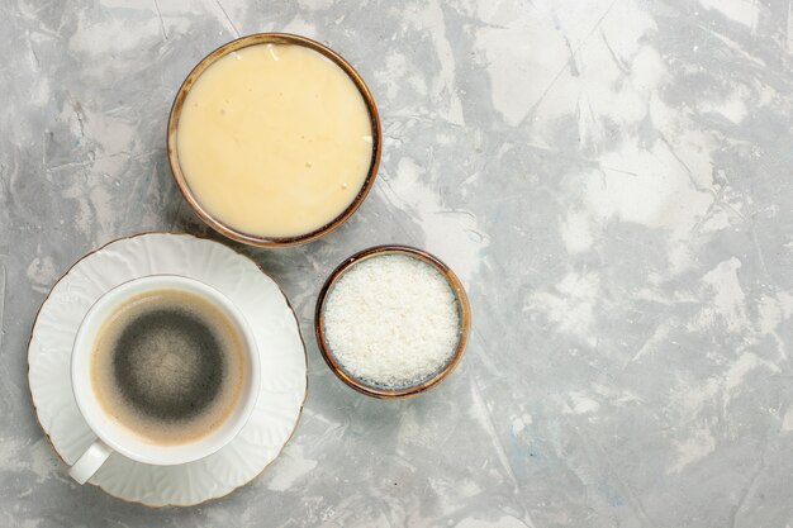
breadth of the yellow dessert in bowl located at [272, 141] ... 0.105 m
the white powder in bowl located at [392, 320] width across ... 0.071 m
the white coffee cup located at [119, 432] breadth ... 0.091 m
